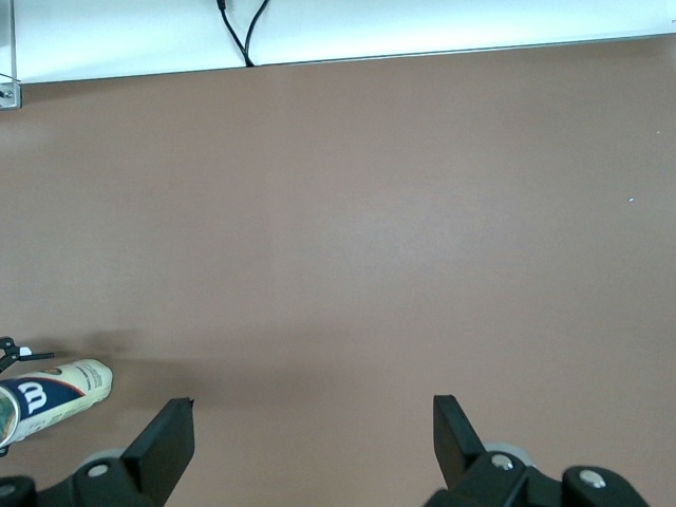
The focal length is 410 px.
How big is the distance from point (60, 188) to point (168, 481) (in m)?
0.706

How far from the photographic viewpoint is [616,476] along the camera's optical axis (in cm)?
9.5

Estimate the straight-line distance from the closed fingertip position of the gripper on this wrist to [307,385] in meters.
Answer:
0.510

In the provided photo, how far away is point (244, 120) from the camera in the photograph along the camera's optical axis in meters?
0.672

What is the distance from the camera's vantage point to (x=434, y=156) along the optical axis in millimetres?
663

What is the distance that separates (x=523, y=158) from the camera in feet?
2.166

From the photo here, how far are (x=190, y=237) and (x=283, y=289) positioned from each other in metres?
0.175

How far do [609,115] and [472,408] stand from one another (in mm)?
524

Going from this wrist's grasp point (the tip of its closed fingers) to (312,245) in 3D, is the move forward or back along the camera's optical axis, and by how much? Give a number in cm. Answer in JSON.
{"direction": "forward", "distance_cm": 49.7}

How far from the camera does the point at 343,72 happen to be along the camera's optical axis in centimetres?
67.3

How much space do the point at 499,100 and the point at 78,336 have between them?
78.7 centimetres

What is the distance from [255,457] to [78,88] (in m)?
0.677

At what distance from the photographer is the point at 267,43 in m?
0.675

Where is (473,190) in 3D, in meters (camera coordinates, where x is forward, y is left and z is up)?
(0.660, -0.215, 0.104)

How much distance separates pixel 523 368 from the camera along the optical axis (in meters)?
0.645

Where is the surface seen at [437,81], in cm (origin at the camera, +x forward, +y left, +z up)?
(66.9, -16.0, 28.5)

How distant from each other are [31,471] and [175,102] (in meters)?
0.641

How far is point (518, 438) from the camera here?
641mm

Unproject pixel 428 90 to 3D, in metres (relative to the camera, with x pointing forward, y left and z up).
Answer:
(0.669, -0.144, 0.271)

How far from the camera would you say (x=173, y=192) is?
0.669 metres

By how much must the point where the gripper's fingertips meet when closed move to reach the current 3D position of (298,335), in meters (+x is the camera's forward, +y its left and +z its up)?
(0.491, 0.056, -0.069)

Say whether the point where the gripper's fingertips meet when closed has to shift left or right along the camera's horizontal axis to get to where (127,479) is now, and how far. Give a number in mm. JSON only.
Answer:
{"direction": "left", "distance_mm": 42}
